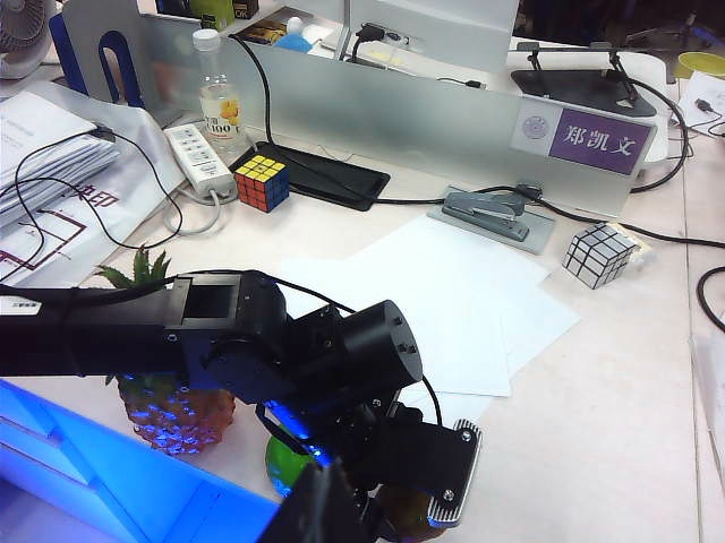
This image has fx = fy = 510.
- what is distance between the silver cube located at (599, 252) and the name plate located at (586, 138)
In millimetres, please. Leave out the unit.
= 183
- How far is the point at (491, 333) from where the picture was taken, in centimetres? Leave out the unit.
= 65.3
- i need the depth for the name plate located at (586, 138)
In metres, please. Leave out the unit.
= 0.753
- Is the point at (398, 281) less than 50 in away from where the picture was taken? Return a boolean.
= true
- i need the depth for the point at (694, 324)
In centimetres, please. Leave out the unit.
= 67.3
